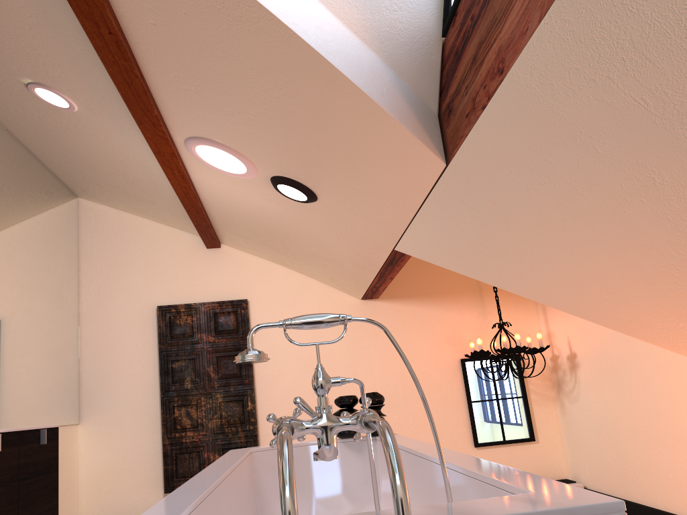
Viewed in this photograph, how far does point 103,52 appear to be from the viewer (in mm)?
1996

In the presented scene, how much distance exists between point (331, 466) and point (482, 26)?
206 cm

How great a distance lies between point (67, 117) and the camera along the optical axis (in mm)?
2918

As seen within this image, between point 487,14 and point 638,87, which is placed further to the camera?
point 487,14

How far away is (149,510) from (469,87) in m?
1.36

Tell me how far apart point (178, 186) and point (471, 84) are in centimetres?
197

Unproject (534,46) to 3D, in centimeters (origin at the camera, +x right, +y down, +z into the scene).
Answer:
(41, -51, 129)

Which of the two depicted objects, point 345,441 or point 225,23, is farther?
point 345,441

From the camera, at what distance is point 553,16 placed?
3.92ft

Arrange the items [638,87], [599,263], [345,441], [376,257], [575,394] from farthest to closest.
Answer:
[575,394] → [376,257] → [345,441] → [599,263] → [638,87]

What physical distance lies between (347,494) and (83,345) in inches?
95.6

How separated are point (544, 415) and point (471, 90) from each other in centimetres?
330

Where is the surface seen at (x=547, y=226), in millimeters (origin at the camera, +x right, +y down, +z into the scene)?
(601, -160, 1749)

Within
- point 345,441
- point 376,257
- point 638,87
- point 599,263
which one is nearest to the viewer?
point 638,87

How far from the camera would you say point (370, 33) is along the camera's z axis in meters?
1.82

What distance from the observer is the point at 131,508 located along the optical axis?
404 centimetres

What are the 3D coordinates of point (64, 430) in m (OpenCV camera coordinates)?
(-1.81, 0.97, 3.86)

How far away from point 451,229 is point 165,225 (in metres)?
2.84

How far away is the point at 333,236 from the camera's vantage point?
10.6ft

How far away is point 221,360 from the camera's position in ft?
13.8

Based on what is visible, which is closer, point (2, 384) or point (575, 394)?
point (2, 384)

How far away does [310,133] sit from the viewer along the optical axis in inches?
85.2

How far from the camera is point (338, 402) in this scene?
2.90 m
